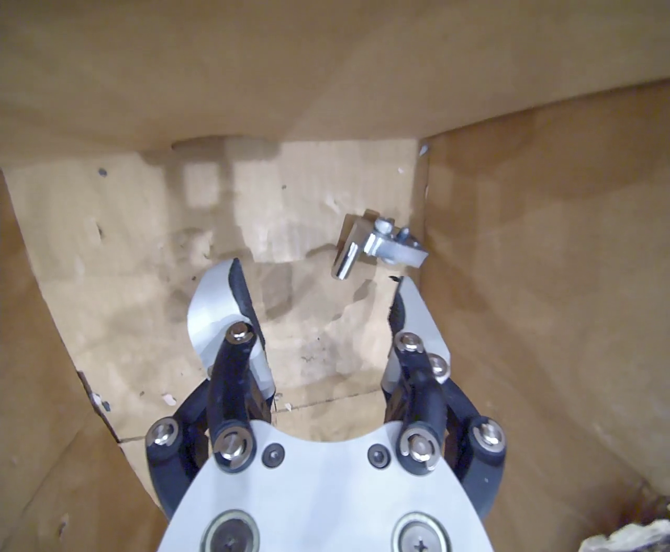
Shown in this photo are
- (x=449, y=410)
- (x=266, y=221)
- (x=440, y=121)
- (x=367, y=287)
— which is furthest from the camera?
(x=367, y=287)

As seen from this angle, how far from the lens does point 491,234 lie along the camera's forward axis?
0.115 meters

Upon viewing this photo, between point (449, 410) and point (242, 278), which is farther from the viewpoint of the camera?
point (242, 278)

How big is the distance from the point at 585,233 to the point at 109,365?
9.30 inches

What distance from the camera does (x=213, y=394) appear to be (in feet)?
0.232

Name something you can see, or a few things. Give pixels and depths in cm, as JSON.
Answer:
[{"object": "small metal bracket", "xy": [377, 245], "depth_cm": 13.4}, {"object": "box", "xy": [523, 261], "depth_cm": 10.2}]

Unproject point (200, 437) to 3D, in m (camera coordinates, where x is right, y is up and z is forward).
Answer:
(-0.041, -0.051, 0.079)

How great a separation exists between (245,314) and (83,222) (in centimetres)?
9.9

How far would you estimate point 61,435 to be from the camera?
4.69 inches

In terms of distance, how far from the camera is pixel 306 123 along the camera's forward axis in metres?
0.100

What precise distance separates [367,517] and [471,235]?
0.125m

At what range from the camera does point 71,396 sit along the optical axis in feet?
0.433

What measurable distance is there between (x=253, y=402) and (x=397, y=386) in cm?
4.8

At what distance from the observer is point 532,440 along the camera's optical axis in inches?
4.20

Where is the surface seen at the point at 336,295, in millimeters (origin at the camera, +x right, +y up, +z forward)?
(7, -9, 161)

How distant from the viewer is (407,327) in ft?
0.335

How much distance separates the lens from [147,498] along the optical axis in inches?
7.00

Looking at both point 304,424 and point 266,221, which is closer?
point 266,221
